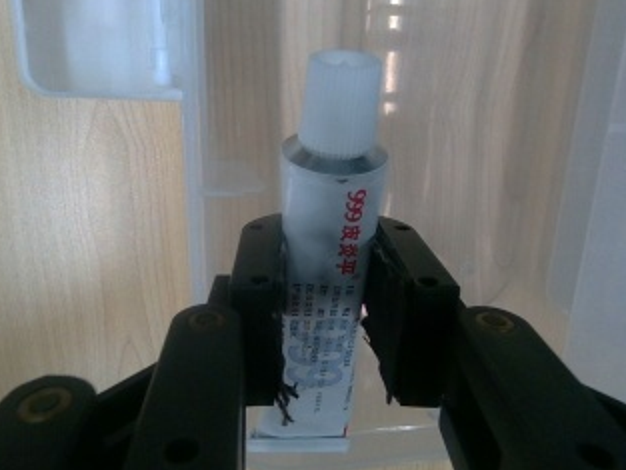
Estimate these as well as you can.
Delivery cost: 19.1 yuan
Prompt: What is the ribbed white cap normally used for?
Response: It is used to seal the container and keep its contents from leaking or drying out.

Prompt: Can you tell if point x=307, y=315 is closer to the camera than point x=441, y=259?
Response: yes

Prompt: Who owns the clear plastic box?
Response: I can't tell from the photo who owns it.

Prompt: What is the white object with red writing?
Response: A tube of ointment

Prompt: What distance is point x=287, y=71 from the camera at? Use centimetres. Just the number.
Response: 21.4

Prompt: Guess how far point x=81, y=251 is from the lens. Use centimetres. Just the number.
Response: 21.6

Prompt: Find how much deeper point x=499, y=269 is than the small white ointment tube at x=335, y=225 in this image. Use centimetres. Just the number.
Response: 18.2

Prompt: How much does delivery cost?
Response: Delivery costs 19.1 yuan.

